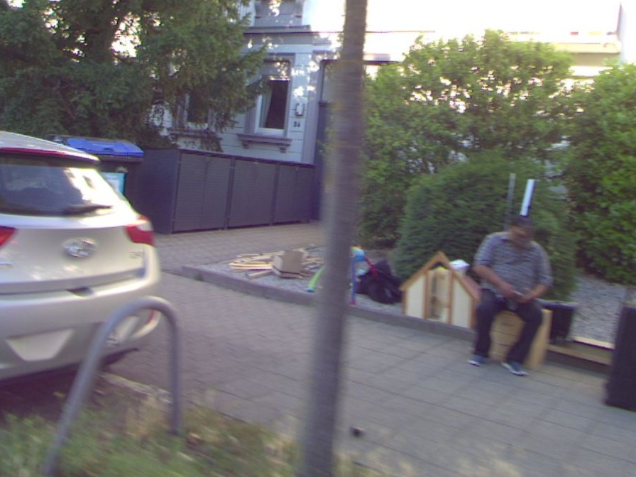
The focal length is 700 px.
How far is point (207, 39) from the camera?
11282 mm

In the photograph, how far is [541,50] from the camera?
9836mm

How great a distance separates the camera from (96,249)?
3.75 m

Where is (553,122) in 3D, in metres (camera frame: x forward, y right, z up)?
(10.07, 3.40, 1.63)

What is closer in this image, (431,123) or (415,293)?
(415,293)

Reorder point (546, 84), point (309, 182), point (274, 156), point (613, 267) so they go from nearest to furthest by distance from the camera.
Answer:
point (546, 84) < point (613, 267) < point (309, 182) < point (274, 156)

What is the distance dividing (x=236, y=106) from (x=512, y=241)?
872cm

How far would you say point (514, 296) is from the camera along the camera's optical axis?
19.1 feet

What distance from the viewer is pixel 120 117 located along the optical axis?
40.2ft

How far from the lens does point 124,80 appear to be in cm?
1095

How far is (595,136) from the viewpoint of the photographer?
10105 millimetres

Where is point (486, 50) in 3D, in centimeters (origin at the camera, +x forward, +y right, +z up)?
(965, 236, 255)

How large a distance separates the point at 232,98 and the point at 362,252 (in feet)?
38.6

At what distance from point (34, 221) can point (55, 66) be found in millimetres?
9472

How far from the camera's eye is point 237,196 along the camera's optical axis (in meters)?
13.0

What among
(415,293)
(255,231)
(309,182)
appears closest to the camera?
(415,293)

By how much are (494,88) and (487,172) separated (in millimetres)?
1892

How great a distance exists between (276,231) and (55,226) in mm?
10185

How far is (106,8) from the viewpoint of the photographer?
1359cm

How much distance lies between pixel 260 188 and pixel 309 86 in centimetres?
364

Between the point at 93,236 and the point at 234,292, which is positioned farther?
the point at 234,292

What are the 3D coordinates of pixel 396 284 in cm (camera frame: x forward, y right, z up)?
(800, 88, -49)

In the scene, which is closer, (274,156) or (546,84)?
(546,84)
